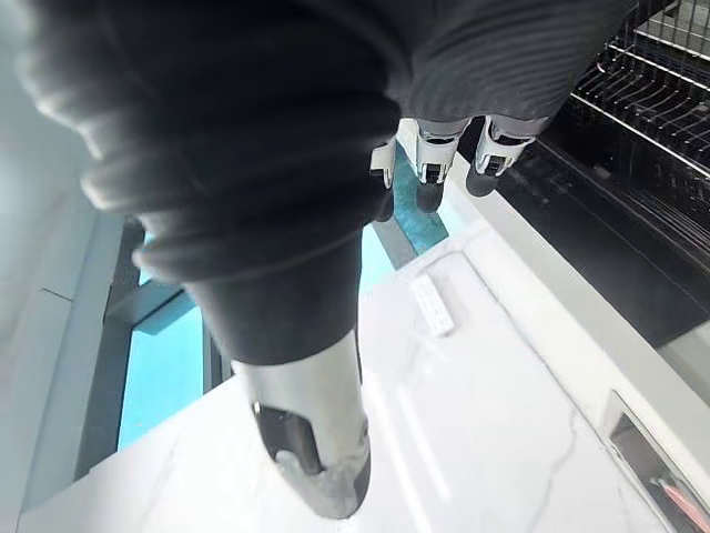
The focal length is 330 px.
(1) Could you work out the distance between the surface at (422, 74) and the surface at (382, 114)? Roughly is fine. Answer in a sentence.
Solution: A straight line from the surface at (422, 74) to the surface at (382, 114) would be 2 centimeters long.
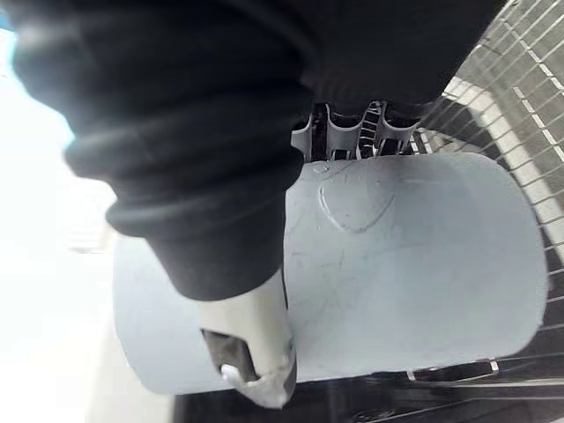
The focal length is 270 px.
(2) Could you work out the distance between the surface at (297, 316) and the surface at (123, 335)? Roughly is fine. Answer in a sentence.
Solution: A straight line from the surface at (297, 316) to the surface at (123, 335) would be 6 centimeters long.
